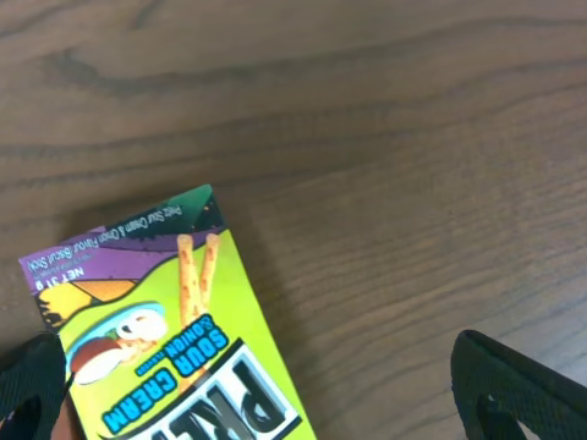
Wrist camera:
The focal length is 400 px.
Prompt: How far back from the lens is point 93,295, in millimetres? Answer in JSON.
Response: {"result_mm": 142}

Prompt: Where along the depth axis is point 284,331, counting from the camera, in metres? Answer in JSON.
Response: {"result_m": 0.181}

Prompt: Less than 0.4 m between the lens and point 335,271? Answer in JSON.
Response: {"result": true}

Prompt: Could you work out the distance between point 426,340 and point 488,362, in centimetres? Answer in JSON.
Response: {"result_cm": 11.5}

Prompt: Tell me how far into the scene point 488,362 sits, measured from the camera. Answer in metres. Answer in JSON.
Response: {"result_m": 0.083}

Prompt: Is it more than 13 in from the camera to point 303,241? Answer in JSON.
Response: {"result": false}

